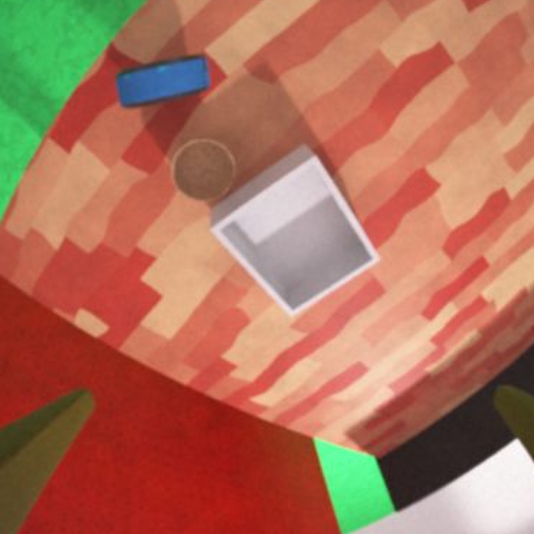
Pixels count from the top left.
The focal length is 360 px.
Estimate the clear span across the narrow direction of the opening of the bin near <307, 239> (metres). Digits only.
0.116
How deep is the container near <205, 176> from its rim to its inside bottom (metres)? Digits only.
0.031
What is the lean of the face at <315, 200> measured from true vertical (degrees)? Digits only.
90
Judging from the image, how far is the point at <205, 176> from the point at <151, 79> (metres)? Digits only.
0.144
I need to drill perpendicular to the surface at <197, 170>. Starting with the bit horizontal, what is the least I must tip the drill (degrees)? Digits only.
90
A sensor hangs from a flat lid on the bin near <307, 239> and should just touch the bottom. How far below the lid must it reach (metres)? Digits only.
0.044
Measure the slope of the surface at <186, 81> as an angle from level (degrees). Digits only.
36
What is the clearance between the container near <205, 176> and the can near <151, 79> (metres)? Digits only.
0.048
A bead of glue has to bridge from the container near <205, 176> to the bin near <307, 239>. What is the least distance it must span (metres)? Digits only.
0.016
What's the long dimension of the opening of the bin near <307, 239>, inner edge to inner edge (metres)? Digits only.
0.141
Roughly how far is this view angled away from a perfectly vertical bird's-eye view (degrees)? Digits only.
33
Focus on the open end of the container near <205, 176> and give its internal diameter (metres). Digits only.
0.063
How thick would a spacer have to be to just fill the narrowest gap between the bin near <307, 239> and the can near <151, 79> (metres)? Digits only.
0.112
